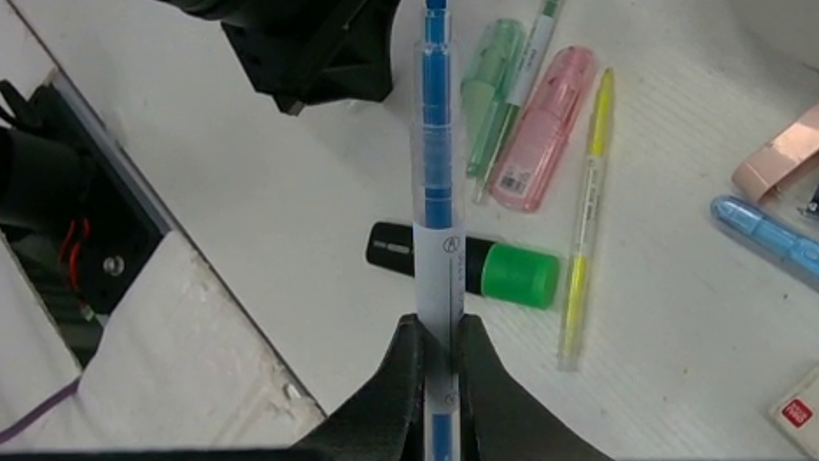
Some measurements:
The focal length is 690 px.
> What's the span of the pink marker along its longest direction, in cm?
9
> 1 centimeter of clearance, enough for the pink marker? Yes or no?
No
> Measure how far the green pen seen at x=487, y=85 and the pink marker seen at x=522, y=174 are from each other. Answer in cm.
5
